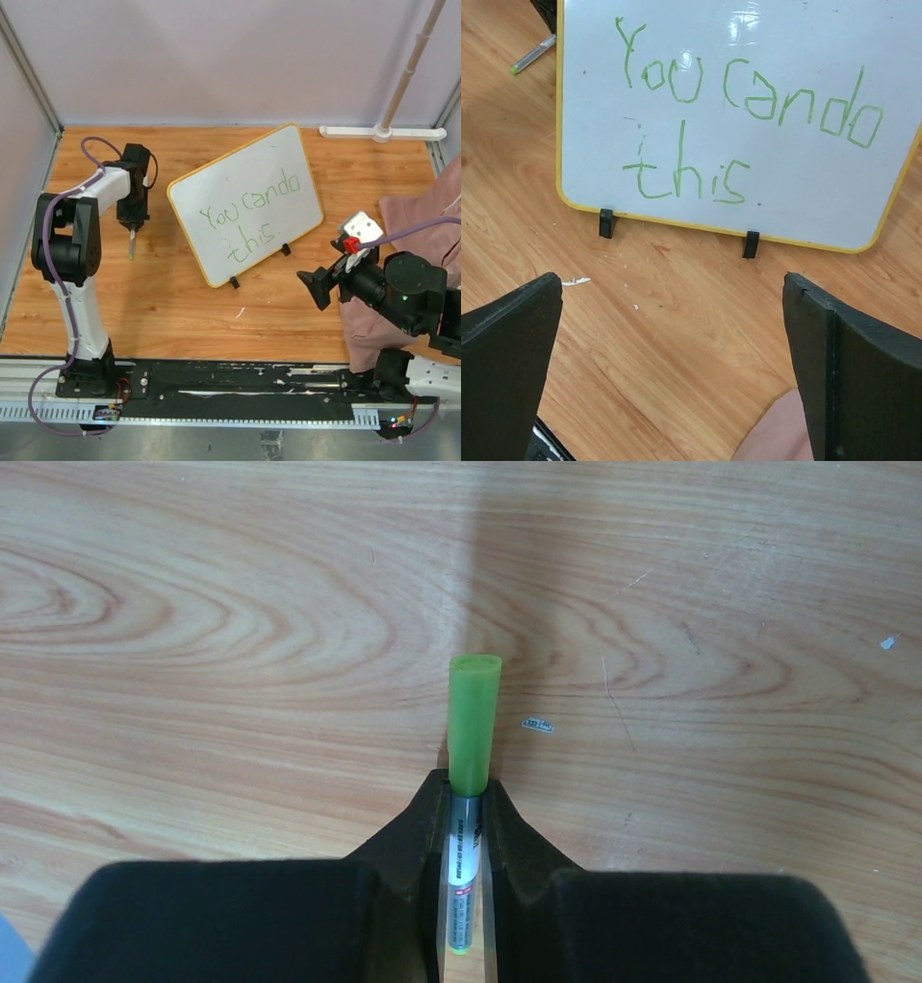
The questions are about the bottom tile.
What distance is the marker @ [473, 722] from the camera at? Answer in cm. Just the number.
11.1
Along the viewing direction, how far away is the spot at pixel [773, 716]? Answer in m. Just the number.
0.120
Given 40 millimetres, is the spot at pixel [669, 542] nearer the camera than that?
No
